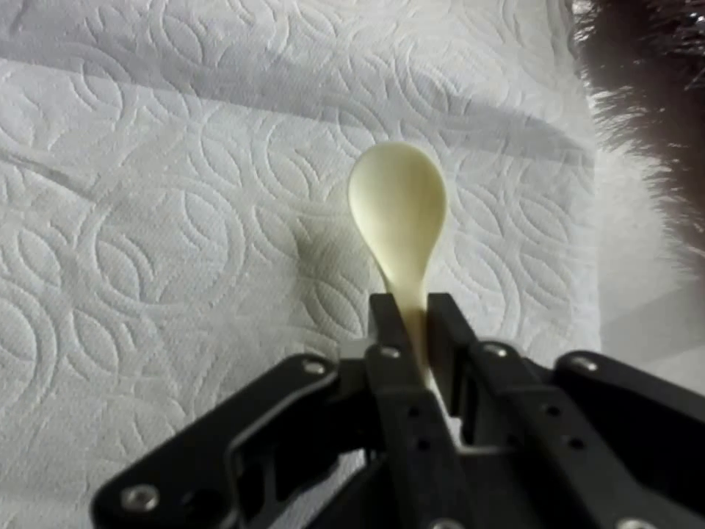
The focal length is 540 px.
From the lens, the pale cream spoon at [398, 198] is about 7.4 inches away.
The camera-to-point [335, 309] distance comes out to 7.7 inches.
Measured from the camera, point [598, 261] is 9.0 inches away.
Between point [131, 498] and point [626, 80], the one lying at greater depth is point [626, 80].
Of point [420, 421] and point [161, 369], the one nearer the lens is point [420, 421].
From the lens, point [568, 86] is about 10.4 inches away.
